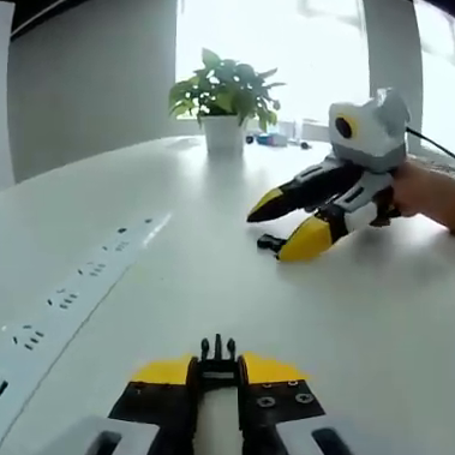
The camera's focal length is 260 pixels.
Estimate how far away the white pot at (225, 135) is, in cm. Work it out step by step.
Physical size ≈ 12.4 cm
Edge pixels: (205, 135), (244, 135)
Size in the image = 244 − 205 = 39 px
Distance = focal length × physical size / size in the image = 260 × 12.4 / 39 = 82.7 cm
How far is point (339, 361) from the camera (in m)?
0.12
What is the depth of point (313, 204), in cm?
26.8
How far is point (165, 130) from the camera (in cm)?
206.4
